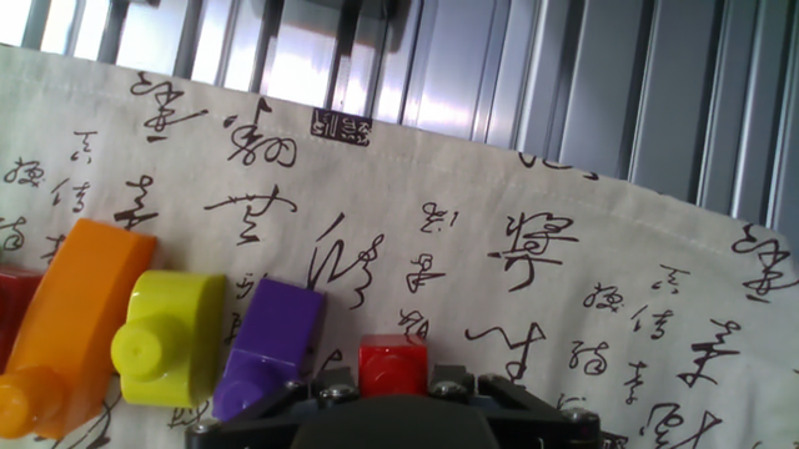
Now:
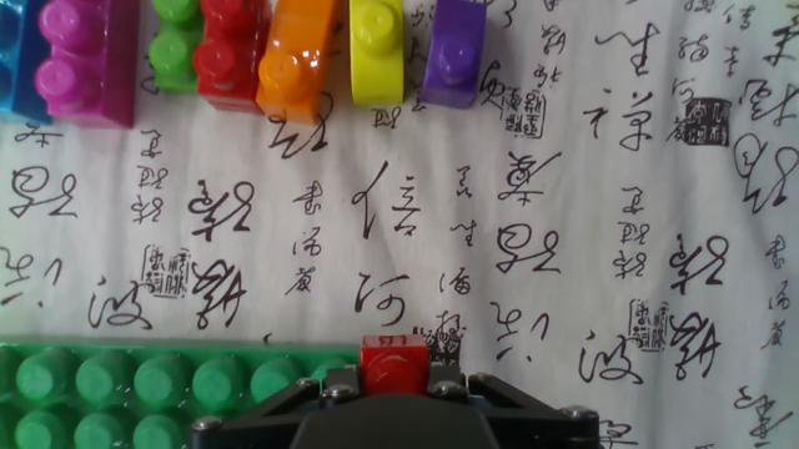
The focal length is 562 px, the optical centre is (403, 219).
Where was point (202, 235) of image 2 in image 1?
out of view
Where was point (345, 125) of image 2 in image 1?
[134, 419]
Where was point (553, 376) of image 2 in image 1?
out of view
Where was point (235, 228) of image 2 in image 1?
out of view
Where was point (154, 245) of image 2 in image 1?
out of view
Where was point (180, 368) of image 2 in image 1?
out of view
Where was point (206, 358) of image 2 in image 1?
out of view
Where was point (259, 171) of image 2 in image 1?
out of view
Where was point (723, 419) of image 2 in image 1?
out of view
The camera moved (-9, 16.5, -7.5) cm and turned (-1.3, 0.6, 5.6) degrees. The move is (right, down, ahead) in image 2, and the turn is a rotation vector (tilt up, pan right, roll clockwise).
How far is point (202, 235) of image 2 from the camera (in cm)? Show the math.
Same point in image 1: out of view, so can't triangulate
Estimated depth ≈ 34.8 cm
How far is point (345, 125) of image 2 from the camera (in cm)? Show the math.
Same point in image 1: (134, 419)
Lens distortion: small
With the camera's turn undone = (134, 419) rotated by (1.3, -0.6, -5.6) degrees = (149, 431)
Shift in y = 431 − 125 = 306 px
Pixels from centre = 431 − 219 = 212 px
Depth = (focal length × move down − pixels from centre × move ahead) / shift = (562 × 16.5 − 212 × (-7.5)) / 306 = (9273 − (-1590)) / 306 = 10863 / 306 = 35.5 cm
